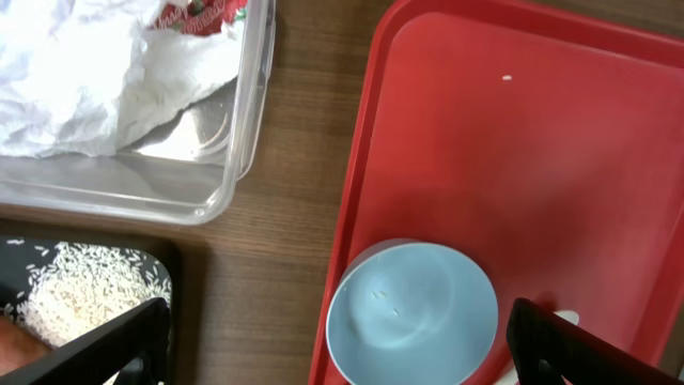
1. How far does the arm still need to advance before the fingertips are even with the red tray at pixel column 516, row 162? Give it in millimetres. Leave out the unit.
180
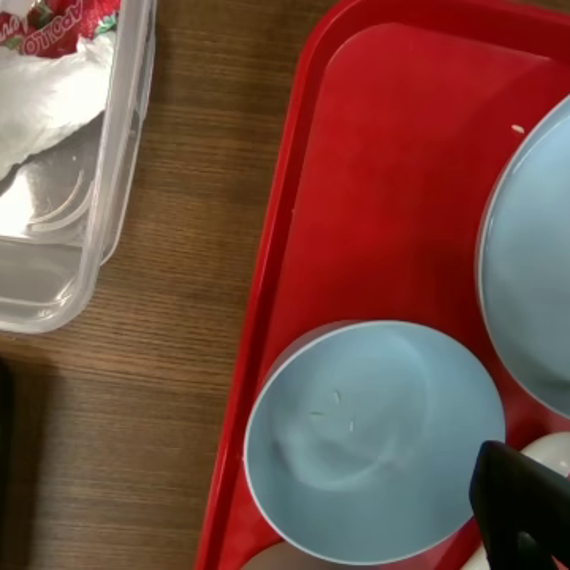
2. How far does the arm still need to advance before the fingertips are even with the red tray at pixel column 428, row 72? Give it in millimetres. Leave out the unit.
194
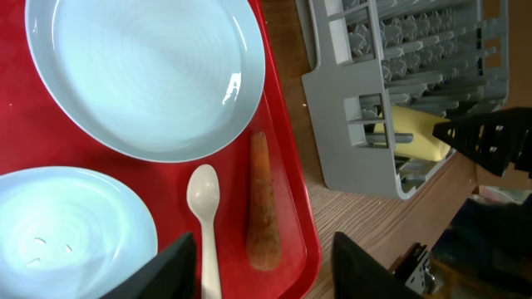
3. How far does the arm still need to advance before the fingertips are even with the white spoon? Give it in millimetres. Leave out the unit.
141
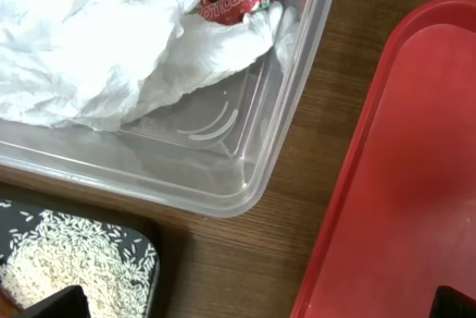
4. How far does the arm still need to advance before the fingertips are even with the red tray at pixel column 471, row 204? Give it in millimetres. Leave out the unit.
165
